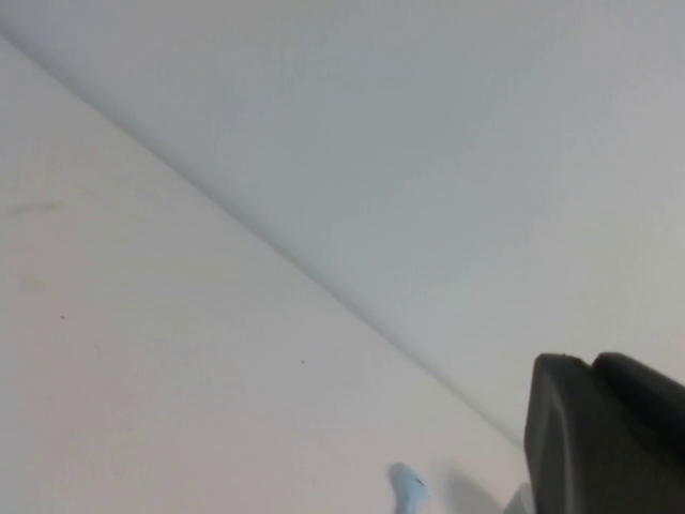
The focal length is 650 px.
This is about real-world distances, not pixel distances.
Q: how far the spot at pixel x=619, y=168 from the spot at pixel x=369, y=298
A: 331 mm
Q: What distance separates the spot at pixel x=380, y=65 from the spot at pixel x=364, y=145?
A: 90 mm
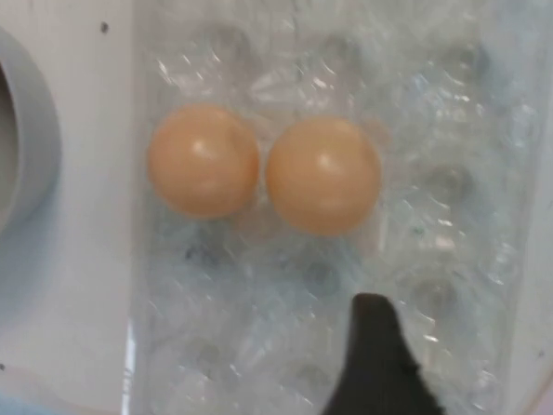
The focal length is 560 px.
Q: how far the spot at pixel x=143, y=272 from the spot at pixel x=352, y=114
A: 133 mm
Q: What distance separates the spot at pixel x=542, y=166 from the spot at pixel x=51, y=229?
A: 244 mm
